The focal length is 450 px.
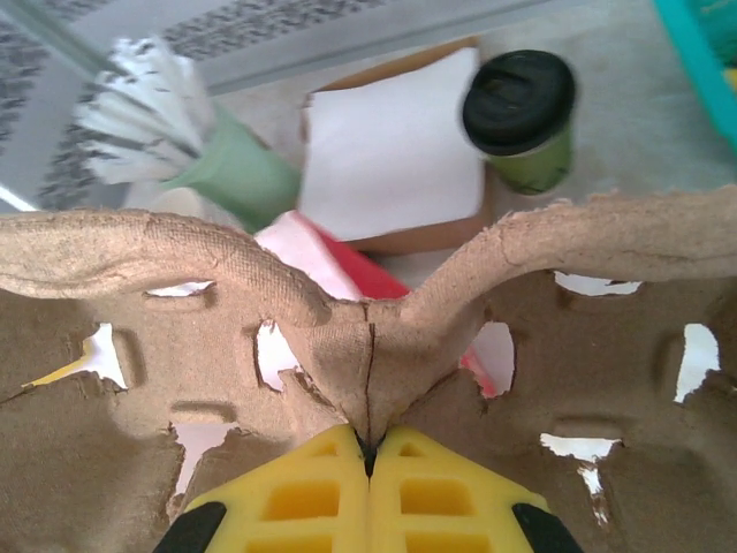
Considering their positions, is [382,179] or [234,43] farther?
[234,43]

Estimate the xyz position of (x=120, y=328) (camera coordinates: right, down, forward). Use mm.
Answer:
(-60, 11, 108)

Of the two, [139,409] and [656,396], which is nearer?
[656,396]

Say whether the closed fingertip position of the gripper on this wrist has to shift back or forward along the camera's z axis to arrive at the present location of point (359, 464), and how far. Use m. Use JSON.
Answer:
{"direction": "back", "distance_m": 0.019}

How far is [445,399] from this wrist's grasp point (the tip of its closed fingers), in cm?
1.9

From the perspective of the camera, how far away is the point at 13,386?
4.17 inches

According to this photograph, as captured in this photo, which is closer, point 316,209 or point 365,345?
point 365,345

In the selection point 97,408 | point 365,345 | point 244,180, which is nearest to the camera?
point 365,345

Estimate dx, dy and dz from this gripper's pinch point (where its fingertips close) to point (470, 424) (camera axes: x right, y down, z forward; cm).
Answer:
(2.3, -0.2, 1.2)

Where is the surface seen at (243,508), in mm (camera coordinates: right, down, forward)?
(-17, 31, 62)

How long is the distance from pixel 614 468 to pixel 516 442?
2.4cm

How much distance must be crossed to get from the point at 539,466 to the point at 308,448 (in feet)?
0.209

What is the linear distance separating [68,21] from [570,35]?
0.743 metres

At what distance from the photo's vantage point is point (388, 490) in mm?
67

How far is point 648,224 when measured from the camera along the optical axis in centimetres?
6.8

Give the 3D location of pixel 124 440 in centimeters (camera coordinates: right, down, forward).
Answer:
(-6.7, 4.3, 12.2)

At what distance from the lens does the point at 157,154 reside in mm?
442

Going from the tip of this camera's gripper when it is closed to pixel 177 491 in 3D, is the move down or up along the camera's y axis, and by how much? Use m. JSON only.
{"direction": "down", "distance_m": 0.023}

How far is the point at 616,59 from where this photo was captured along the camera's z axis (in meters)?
0.436

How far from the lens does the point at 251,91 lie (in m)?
0.711

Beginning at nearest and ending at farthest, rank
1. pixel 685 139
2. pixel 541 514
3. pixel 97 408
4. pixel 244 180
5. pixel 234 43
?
pixel 541 514
pixel 97 408
pixel 685 139
pixel 244 180
pixel 234 43

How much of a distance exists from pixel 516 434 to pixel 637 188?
1.187 feet

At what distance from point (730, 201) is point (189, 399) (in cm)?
12.2

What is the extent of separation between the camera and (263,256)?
0.077 meters

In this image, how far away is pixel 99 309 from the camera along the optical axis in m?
0.106

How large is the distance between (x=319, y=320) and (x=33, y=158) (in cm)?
84.2

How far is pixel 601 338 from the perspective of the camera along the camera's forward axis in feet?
0.317
